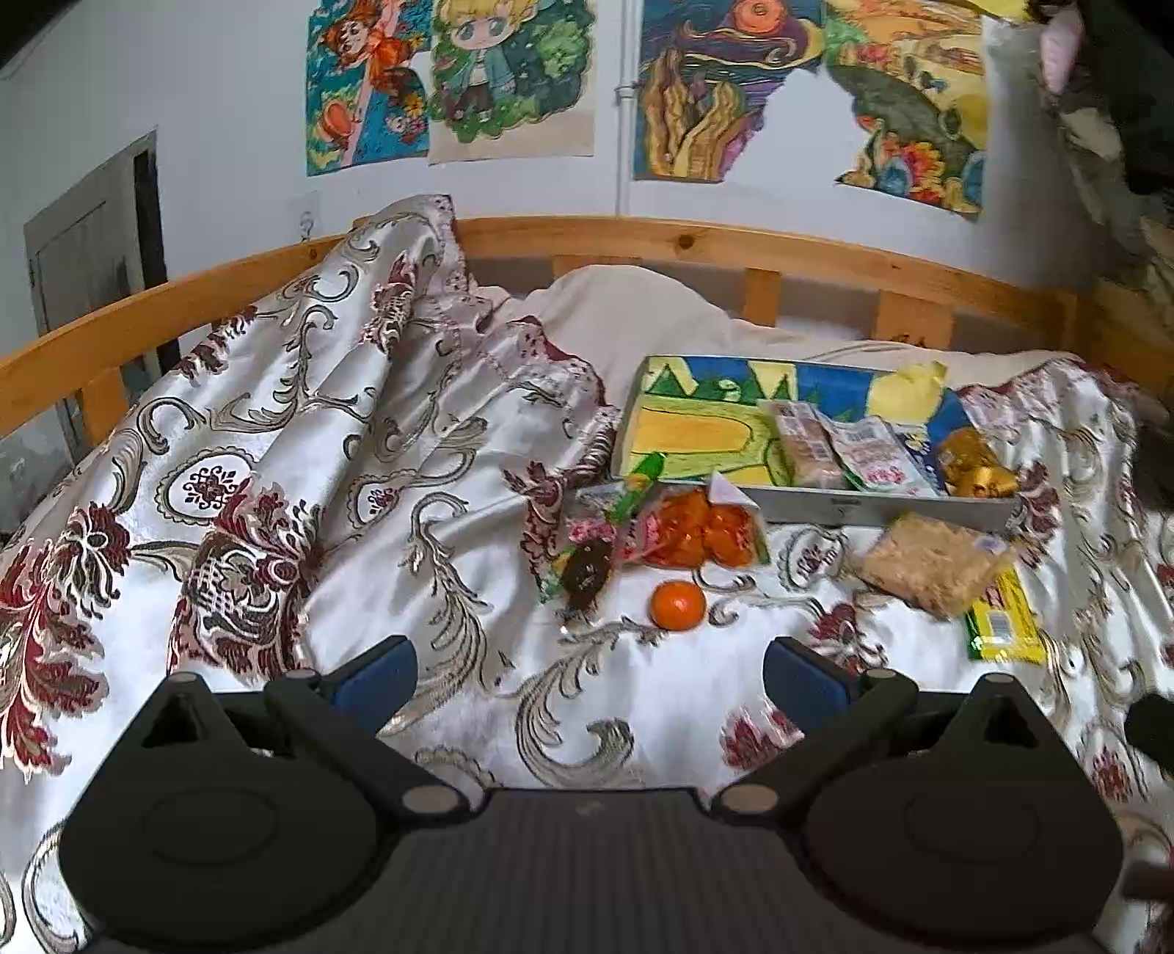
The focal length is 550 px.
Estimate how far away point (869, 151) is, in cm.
56.7
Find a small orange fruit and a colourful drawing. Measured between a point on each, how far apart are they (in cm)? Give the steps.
Small orange fruit: at (679, 601), depth ≈ 31.8 cm
Colourful drawing: at (711, 57), depth ≈ 54.2 cm
Offset in the image plane ≈ 68.8 cm
Depth offset = 54.2 − 31.8 = 22.4 cm
Distance = √(offset in the image plane² + depth offset²) = √(68.8² + 22.4²) = 72.4 cm
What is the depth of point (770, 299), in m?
0.660
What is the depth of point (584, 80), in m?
0.591
